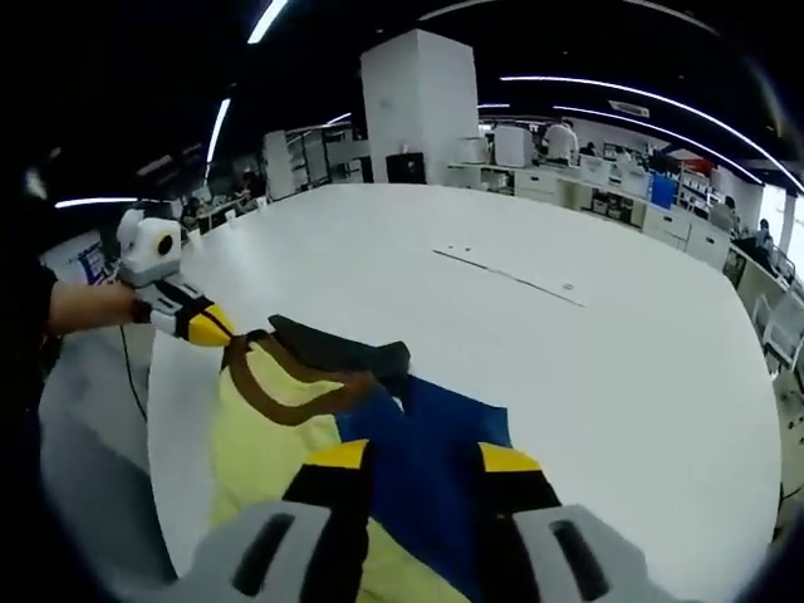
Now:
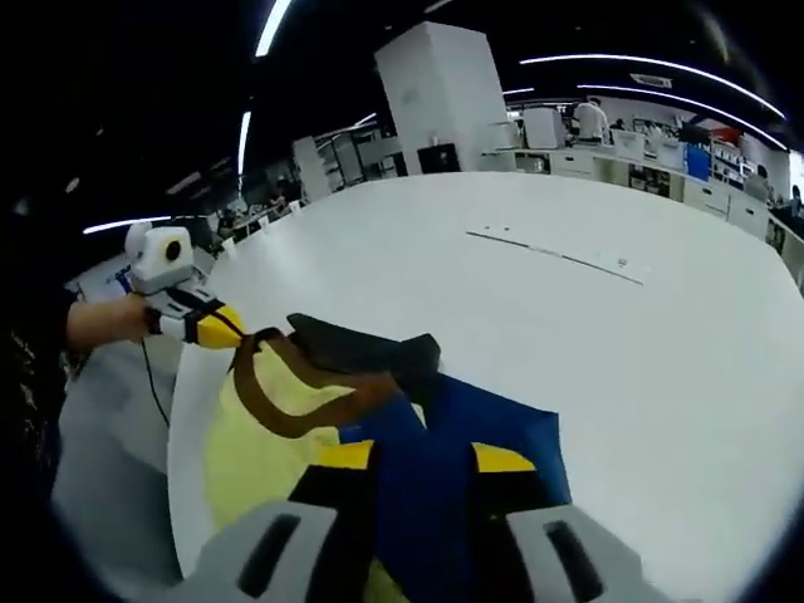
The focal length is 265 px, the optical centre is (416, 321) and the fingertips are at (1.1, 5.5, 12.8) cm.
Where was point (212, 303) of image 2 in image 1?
[201, 300]
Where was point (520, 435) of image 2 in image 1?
[477, 423]
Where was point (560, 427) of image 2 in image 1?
[509, 421]
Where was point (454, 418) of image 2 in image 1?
[422, 409]
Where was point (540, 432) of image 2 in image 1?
[494, 424]
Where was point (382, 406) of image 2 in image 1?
[368, 398]
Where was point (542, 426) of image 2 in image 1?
[494, 419]
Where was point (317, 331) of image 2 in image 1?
[298, 333]
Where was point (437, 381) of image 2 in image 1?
[407, 380]
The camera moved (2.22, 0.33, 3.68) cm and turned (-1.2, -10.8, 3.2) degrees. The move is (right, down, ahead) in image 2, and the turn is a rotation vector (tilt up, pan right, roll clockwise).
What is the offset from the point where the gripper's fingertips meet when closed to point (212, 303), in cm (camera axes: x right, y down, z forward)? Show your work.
In image 1: (201, 300)
Lens distortion: too large to triangulate
Depth by eye ≈ 21.3 cm
Right of the camera ≈ -21.0 cm
Down from the camera ≈ -1.9 cm
Offset = (right, down, depth) - fingertips = (-21.0, -1.9, 21.3) - (1.1, 5.5, 12.8) = (-22.1, -7.4, 8.5) cm
Between the fingers? no
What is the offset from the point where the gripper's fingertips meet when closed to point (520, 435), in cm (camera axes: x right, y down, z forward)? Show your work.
In image 1: (477, 423)
Lens distortion: too large to triangulate
Depth by eye ≈ 13.8 cm
Right of the camera ≈ 6.2 cm
Down from the camera ≈ 6.8 cm
Offset = (right, down, depth) - fingertips = (6.2, 6.8, 13.8) - (1.1, 5.5, 12.8) = (5.1, 1.3, 1.0) cm
Between the fingers? no
